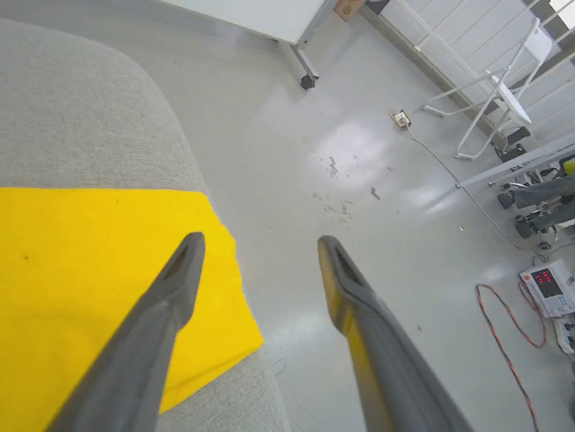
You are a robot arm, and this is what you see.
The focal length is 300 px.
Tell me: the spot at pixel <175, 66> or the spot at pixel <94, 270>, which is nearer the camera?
the spot at pixel <94, 270>
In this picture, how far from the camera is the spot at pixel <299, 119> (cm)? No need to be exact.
123 centimetres
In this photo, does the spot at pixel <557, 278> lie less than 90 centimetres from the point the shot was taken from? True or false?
false
